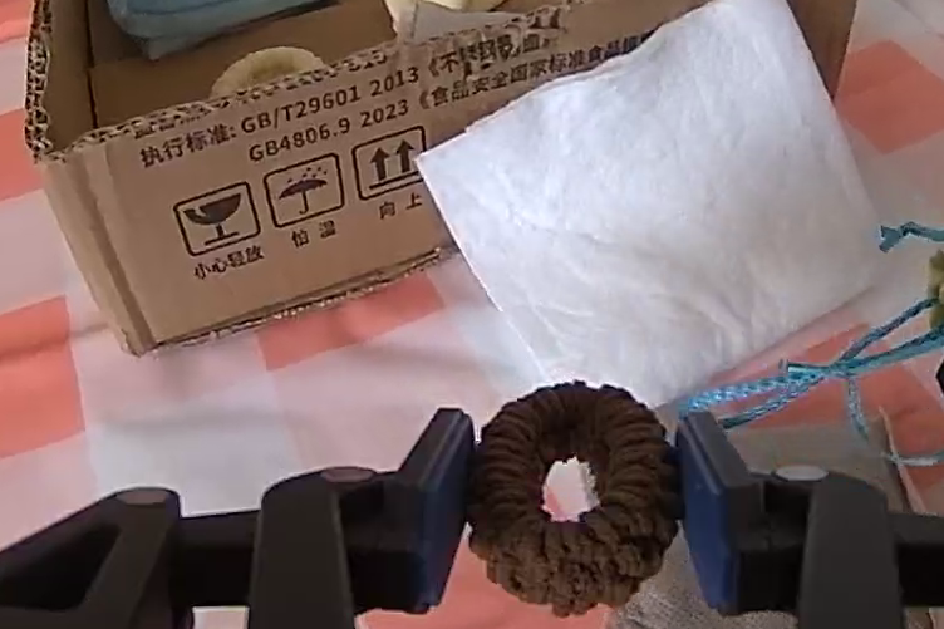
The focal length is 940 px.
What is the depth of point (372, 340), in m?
0.259
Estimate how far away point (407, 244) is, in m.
0.267
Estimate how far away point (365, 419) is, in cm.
24.0
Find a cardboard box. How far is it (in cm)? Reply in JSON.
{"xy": [207, 214], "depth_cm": 22.3}
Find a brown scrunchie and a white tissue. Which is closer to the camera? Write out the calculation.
Brown scrunchie: pixel (590, 560), depth ≈ 13.0 cm
White tissue: pixel (660, 214), depth ≈ 26.4 cm
Depths: 13.0 < 26.4
Answer: brown scrunchie
